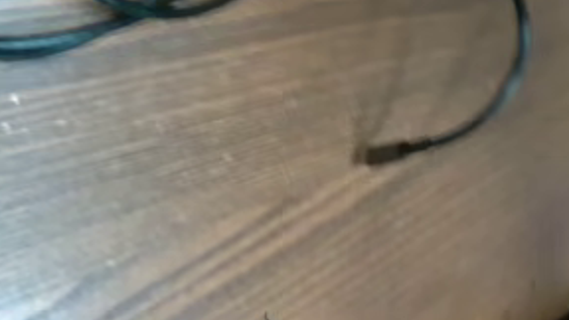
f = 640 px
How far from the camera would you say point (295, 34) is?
About 30.0 cm
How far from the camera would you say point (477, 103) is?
About 39.6 cm
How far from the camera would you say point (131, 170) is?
About 26.7 cm
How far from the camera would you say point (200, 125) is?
About 28.1 cm
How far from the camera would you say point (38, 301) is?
About 25.5 cm
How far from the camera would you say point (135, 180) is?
About 26.8 cm
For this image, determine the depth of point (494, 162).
About 42.4 cm
